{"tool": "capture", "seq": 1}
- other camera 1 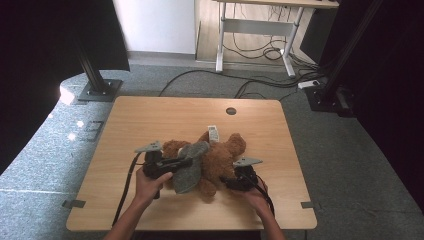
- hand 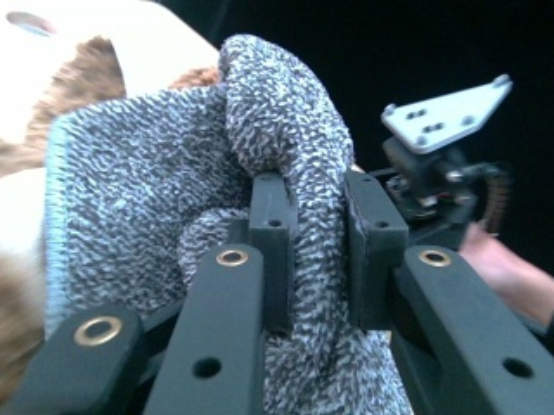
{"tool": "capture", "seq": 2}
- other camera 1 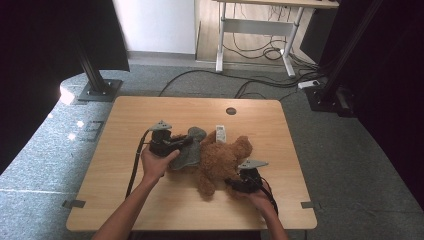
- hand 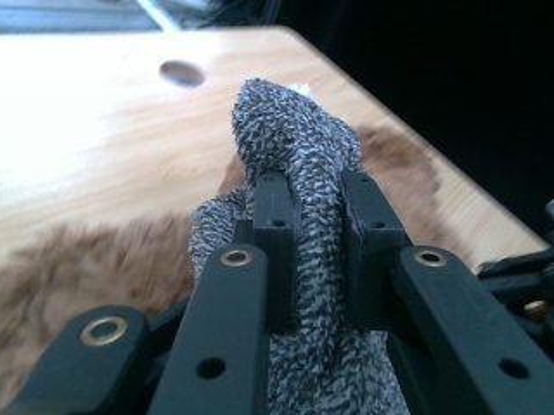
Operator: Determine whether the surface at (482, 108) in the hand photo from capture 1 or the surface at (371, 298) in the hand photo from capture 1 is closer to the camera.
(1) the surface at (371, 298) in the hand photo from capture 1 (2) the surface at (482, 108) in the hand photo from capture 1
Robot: (1)
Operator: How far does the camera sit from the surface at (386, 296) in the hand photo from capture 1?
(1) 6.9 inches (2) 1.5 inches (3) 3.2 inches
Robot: (3)
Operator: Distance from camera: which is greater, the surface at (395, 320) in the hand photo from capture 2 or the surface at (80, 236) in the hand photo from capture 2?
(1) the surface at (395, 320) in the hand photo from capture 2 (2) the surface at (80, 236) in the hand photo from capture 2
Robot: (2)
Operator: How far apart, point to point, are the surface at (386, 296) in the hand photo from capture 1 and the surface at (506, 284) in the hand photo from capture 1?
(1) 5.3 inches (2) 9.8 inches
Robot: (2)
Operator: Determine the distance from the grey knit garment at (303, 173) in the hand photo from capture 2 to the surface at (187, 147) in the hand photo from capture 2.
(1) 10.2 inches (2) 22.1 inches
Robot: (1)
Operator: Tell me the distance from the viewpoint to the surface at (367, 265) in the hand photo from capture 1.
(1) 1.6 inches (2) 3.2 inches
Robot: (2)
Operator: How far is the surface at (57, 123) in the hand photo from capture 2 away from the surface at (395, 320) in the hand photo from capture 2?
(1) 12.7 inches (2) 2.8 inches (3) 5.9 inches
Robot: (1)
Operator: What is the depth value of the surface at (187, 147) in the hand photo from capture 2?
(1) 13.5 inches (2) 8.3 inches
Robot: (1)
